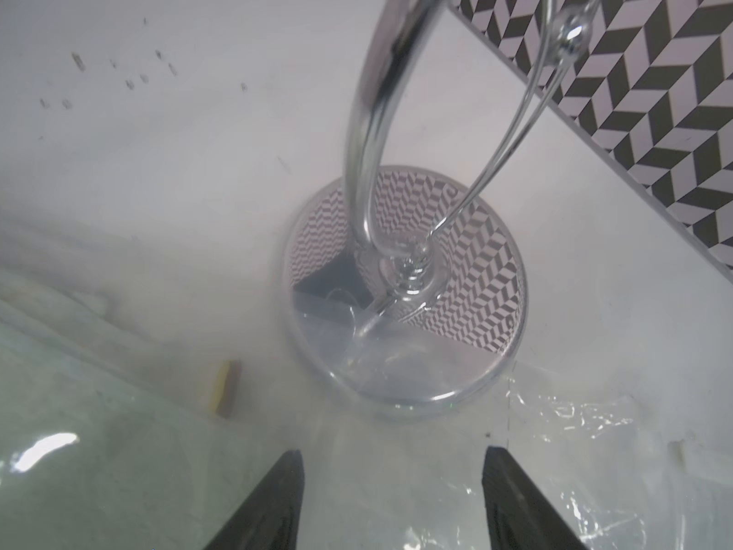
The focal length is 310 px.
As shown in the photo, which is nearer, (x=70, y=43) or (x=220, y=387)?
(x=220, y=387)

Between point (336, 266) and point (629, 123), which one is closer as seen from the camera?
point (336, 266)

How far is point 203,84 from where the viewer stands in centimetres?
23.3

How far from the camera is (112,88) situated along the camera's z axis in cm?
22.0

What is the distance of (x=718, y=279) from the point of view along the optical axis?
0.227 m

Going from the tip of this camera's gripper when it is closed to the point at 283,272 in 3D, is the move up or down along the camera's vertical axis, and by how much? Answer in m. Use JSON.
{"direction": "up", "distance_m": 0.054}

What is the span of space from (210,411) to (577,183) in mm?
303

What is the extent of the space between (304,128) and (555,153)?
0.696 ft

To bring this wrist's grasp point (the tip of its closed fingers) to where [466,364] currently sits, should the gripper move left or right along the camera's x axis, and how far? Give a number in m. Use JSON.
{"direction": "right", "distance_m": 0.050}

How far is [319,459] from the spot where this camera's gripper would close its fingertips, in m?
0.063

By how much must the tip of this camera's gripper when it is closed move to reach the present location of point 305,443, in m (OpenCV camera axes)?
(-0.033, 0.022, 0.051)

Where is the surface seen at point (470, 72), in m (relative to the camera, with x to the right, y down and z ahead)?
(0.094, -0.172, 0.284)

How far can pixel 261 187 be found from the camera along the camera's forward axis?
201 millimetres

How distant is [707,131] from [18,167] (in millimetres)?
486

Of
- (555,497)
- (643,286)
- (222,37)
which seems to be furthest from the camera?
(222,37)

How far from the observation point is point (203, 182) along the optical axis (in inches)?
7.80

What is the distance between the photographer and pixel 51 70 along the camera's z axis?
22.0cm

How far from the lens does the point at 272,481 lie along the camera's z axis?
0.239 feet

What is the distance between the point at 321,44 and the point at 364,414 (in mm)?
281

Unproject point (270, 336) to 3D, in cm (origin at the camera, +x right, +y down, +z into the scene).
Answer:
(-5.1, 3.1, 16.1)

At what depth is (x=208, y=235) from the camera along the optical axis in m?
0.182

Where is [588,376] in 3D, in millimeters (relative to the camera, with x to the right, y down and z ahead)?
(127, 55, 178)

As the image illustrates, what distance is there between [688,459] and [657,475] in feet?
0.074

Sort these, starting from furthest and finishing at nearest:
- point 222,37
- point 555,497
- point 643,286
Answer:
1. point 222,37
2. point 643,286
3. point 555,497

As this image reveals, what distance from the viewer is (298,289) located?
0.565 ft

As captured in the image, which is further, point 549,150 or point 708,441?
point 549,150

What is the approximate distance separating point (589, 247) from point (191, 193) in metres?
0.273
